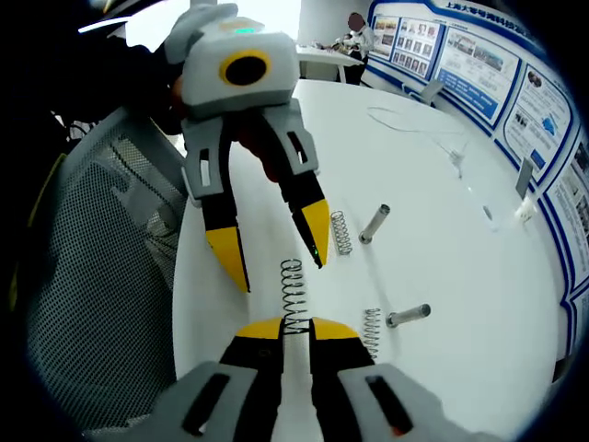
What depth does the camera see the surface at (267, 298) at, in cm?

17.9

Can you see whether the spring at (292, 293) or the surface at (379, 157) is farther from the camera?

surface at (379, 157)

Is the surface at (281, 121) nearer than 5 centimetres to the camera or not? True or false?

false

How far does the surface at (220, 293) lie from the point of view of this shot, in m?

0.177

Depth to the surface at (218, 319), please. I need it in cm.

16.2

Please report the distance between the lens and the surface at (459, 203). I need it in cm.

28.7

